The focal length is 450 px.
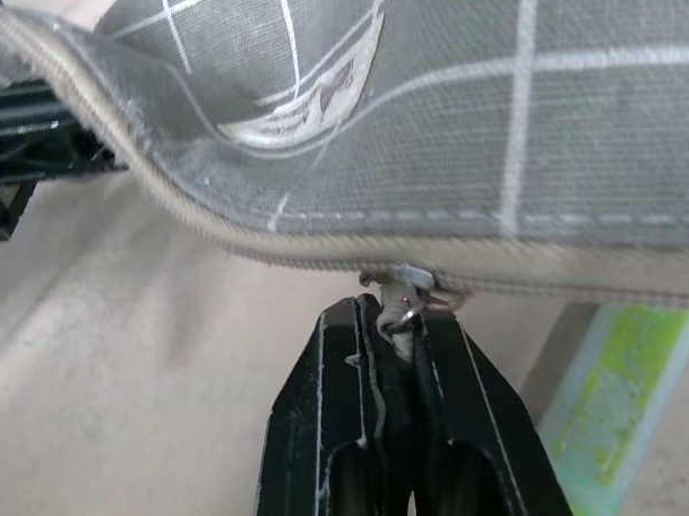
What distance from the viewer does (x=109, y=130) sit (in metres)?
0.076

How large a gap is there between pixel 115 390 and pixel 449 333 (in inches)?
5.87

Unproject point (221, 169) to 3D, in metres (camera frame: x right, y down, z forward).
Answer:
(-0.024, -0.017, 0.086)

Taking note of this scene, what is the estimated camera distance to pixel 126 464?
15.7 centimetres

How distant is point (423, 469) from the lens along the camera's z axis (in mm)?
63

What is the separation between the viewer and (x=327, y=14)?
0.401 feet

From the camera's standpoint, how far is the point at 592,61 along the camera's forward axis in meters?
0.057

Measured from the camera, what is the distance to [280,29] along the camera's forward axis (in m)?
0.131

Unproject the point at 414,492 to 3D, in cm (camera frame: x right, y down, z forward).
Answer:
(1.0, 3.5, 6.6)

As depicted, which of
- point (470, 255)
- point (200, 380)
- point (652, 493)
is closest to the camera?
point (470, 255)

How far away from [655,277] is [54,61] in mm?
104

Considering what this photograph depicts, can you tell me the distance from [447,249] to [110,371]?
6.39 inches

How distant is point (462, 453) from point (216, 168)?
6.5cm

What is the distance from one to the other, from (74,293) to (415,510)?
18.4cm

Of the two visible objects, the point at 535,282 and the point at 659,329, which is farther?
the point at 659,329

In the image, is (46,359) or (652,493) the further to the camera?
(46,359)

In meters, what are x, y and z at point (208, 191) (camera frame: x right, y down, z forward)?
(-0.024, -0.012, 0.077)

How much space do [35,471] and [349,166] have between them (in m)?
0.177

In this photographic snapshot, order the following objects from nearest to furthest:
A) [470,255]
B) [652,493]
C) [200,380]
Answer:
[470,255]
[652,493]
[200,380]

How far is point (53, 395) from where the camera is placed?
6.90 inches

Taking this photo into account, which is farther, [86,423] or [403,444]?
[86,423]

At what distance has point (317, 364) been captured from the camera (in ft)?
0.220

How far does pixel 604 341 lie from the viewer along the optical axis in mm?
132
